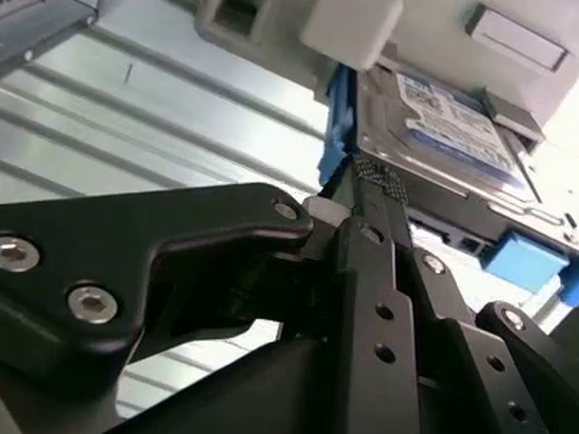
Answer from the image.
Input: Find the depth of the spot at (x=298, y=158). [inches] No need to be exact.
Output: About 15 in
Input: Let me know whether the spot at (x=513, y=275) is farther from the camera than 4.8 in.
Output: Yep
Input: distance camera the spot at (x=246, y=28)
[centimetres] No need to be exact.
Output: About 30 cm
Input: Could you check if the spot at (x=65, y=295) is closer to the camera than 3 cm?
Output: Nope
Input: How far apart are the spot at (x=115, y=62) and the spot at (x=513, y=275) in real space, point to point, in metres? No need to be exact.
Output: About 0.27 m
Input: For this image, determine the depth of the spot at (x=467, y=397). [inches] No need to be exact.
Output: About 3 in
